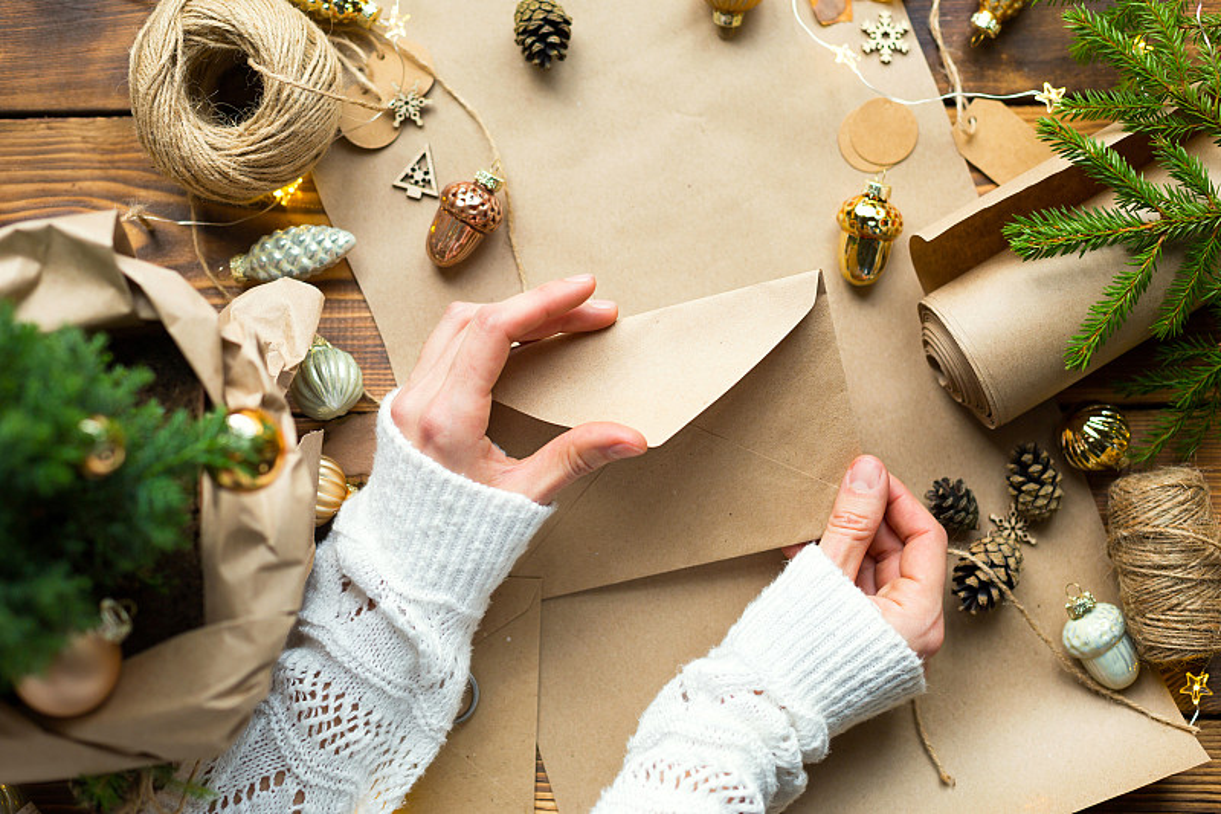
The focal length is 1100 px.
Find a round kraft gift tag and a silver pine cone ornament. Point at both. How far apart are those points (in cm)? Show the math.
Round kraft gift tag: at (386, 86), depth ≈ 63.4 cm
Silver pine cone ornament: at (292, 254), depth ≈ 60.0 cm
Offset in the image plane ≈ 11.1 cm
Depth offset = 63.4 − 60.0 = 3.4 cm
Straight-line distance = √(offset in the image plane² + depth offset²) = √(11.1² + 3.4²) = 11.6 cm
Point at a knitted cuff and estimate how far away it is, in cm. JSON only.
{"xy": [435, 524], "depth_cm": 53.9}
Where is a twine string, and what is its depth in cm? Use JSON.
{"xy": [1064, 655], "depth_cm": 61.1}
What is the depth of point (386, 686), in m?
0.54
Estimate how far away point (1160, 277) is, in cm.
57.1
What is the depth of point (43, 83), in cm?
62.4
